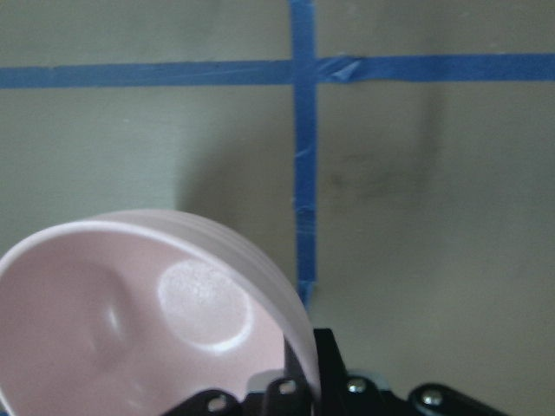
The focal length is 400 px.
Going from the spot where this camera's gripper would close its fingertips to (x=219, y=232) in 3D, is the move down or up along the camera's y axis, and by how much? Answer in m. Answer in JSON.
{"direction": "up", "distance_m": 0.049}

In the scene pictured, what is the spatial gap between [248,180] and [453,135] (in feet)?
0.299

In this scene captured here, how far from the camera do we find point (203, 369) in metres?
0.196

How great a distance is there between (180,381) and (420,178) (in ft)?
0.479

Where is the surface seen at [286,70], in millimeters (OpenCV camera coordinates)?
(3, -58, 169)

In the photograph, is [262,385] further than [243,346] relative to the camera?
No

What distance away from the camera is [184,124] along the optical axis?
186 mm

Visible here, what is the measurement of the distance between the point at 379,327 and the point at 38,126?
200mm

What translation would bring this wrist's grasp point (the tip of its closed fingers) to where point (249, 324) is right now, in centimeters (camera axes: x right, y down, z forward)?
(-2.6, -0.4, 2.9)

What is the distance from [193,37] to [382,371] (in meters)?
0.190

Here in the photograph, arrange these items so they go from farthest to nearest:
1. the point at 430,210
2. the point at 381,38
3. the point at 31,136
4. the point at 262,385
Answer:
1. the point at 31,136
2. the point at 430,210
3. the point at 381,38
4. the point at 262,385

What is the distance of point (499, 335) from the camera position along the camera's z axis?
0.194 meters

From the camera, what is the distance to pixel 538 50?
5.89 inches

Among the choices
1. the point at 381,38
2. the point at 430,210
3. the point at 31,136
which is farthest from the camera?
the point at 31,136

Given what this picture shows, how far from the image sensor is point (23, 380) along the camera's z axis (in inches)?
6.06

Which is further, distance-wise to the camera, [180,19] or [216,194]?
[216,194]

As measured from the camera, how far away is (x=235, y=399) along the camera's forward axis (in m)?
0.108

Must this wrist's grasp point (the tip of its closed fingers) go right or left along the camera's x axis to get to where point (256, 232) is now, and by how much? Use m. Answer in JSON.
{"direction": "left", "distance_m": 0.023}

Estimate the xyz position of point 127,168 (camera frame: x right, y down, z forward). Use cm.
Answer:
(-7.5, -2.0, 20.0)

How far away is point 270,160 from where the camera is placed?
185 mm

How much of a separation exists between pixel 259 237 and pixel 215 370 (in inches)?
2.68

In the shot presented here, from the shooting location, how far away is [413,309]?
198 mm

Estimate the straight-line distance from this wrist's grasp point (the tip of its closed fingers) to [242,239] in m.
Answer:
0.053

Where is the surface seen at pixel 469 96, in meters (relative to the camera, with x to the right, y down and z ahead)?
(0.076, -0.045, 0.160)

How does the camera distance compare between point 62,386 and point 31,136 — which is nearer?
point 62,386

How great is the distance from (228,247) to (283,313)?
0.030m

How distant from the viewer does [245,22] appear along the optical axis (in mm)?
165
